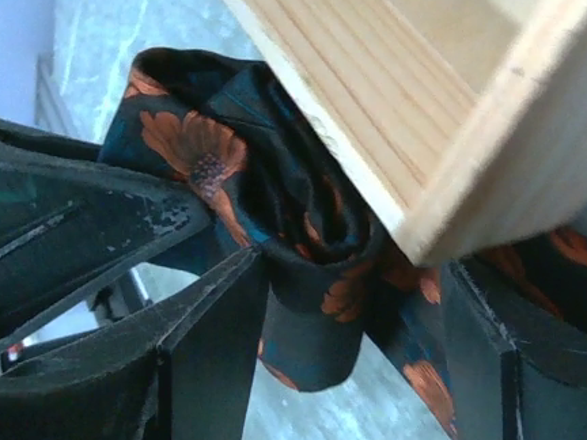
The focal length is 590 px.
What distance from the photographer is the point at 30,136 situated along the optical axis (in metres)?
0.19

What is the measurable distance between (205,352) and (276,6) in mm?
78

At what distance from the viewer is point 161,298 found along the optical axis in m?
0.36

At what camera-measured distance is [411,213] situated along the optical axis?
0.311 ft

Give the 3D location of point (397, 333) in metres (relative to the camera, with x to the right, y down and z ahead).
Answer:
(0.030, 0.032, 0.169)

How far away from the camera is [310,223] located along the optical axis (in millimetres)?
155

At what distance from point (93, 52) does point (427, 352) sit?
0.34m

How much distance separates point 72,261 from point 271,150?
7.1cm

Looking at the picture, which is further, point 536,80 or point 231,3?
point 231,3

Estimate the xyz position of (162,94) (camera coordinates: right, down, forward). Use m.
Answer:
(-0.035, -0.035, 0.167)

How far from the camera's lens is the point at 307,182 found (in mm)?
157

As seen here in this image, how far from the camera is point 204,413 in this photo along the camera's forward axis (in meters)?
0.10

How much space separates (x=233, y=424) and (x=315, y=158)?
0.231ft

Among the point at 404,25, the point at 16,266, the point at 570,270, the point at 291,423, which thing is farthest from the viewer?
the point at 291,423

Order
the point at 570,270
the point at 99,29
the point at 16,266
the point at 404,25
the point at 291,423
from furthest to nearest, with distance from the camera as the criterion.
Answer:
the point at 99,29
the point at 291,423
the point at 16,266
the point at 404,25
the point at 570,270

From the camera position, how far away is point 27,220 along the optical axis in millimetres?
181

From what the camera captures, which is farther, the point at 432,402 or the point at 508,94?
the point at 432,402

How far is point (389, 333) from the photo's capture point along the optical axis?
17.1 centimetres

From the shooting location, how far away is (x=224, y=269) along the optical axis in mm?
128

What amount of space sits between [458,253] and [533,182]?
18mm

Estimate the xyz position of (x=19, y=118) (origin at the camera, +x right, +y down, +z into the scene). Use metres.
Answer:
(-0.249, -0.094, 0.576)

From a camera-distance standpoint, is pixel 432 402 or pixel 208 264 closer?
pixel 432 402

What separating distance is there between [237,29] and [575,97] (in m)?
0.18
